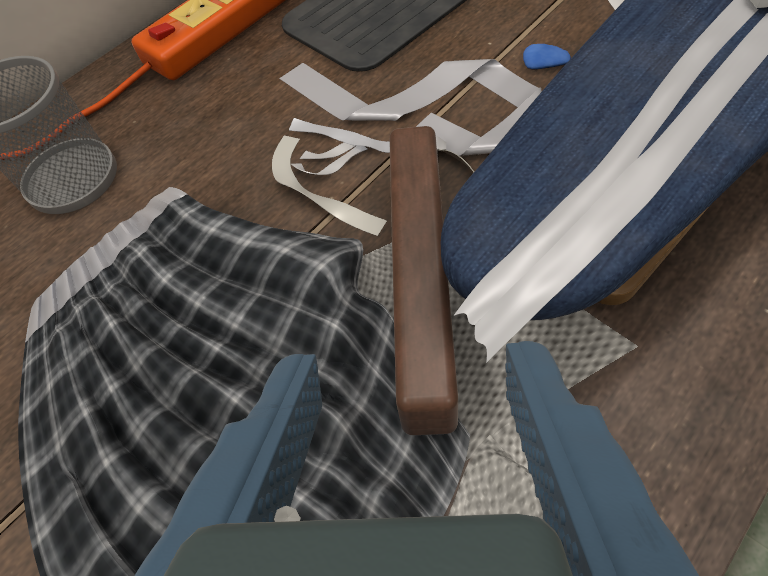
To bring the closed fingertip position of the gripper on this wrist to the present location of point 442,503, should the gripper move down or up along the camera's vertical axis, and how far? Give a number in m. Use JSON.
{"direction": "down", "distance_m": 0.101}

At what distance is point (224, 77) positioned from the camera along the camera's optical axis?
1.888 ft

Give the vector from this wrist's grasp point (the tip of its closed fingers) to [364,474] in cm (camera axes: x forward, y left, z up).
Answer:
(17.4, 1.9, -8.4)

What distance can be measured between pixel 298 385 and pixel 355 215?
32.8 centimetres

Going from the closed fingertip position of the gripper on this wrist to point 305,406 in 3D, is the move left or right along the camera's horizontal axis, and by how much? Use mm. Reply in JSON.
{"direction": "left", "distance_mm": 28}

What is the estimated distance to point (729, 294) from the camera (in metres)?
0.40

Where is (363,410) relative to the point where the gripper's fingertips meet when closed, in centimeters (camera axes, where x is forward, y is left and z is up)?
(20.3, 2.1, -5.3)

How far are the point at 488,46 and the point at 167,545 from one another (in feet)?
1.82

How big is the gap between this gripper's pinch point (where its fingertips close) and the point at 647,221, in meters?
0.21

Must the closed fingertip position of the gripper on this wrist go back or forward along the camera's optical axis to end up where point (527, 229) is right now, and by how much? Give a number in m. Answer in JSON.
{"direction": "forward", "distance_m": 0.152}

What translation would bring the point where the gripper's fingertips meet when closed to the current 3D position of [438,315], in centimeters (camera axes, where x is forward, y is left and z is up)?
(18.2, -2.5, 0.8)

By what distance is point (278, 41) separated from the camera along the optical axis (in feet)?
1.96

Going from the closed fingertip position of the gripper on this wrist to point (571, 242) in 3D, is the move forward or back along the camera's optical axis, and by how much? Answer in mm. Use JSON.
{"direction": "forward", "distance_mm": 143}

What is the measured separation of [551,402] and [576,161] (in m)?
0.25

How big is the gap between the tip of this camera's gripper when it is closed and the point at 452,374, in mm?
167

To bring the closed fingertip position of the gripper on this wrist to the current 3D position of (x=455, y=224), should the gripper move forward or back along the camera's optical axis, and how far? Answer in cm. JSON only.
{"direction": "forward", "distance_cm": 15.9}

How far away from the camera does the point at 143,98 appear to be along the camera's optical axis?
571mm

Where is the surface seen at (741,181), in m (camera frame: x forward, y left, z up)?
(0.444, -0.272, 0.081)

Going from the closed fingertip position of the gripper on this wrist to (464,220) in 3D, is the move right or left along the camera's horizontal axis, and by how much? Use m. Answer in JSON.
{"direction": "right", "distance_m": 0.037}

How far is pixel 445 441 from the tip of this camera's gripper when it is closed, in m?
0.21
